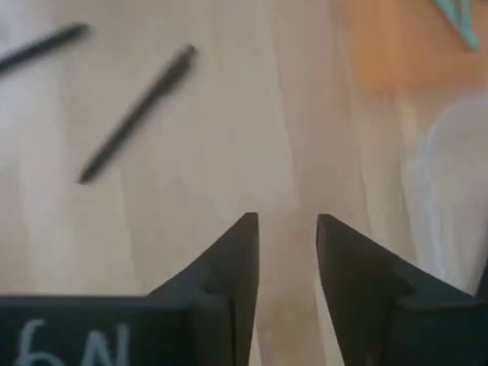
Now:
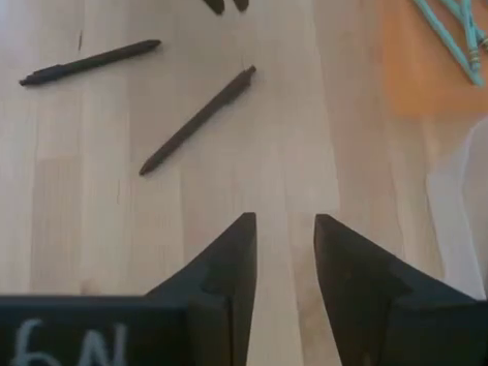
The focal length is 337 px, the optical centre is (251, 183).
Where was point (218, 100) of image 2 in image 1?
[155, 90]
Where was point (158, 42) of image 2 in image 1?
[84, 27]
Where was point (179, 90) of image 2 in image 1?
[112, 81]
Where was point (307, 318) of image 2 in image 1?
[265, 333]
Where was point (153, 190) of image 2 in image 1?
[93, 199]
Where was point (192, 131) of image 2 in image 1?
[129, 129]
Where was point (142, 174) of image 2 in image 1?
[80, 181]
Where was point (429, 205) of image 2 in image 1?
[404, 198]
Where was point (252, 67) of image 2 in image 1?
[190, 47]
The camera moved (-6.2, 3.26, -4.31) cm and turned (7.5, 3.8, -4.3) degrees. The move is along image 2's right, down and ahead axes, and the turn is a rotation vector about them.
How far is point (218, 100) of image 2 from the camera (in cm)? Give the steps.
Match in image 1: (155, 90)
Lens distortion: small
Without the rotation = (155, 90) rotated by (-7.5, -3.8, 4.3) degrees = (139, 127)
Shift in x = 139 - 218 = -79 px
Pixels from centre = 139 - 251 = -112 px
Depth = (focal length · move right - pixels from centre · move ahead) / shift = (337 · (-6.2) - (-112) · (-4.31)) / (-79) = (-2089.4 - 482.72) / (-79) = -2572.12 / (-79) = 32.6 cm
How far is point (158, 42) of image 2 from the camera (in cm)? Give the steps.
Match in image 1: (84, 27)
Lens distortion: small
Without the rotation = (84, 27) rotated by (-7.5, -3.8, 4.3) degrees = (76, 61)
Shift in x = 76 - 158 = -82 px
Pixels from centre = 76 - 251 = -175 px
Depth = (focal length · move right - pixels from centre · move ahead) / shift = (337 · (-6.2) - (-175) · (-4.31)) / (-82) = (-2089.4 - 754.25) / (-82) = -2843.65 / (-82) = 34.7 cm
